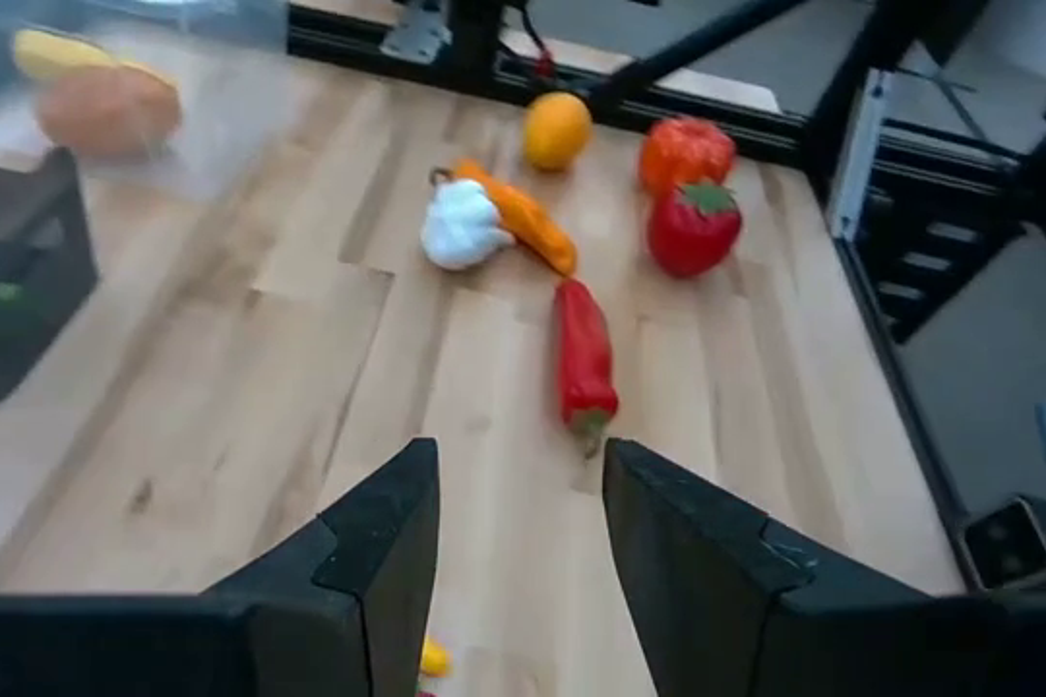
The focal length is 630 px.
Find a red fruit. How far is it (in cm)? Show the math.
Position in the image: (696, 213)
Edges: (673, 192), (714, 265)
Apparent size = √((714 − 673)² + (265 − 192)²) = 84 px
True size ≈ 6.1 cm
Distance = focal length × true size ÷ apparent size = 630 × 6.1 ÷ 84 = 45.8 cm
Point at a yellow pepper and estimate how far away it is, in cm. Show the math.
Position in the image: (527, 221)
Edges: (456, 162), (576, 260)
Apparent size = √((576 − 456)² + (260 − 162)²) = 155 px
True size ≈ 11.9 cm
Distance = focal length × true size ÷ apparent size = 630 × 11.9 ÷ 155 = 48.4 cm
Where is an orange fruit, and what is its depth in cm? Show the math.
Position in the image: (553, 142)
Edges: (557, 93), (557, 169)
Apparent size = 169 − 93 = 76 px
True size ≈ 6.3 cm
Distance = focal length × true size ÷ apparent size = 630 × 6.3 ÷ 76 = 52.2 cm
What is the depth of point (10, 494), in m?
0.300
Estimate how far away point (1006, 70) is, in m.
3.396
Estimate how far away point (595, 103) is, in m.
0.620
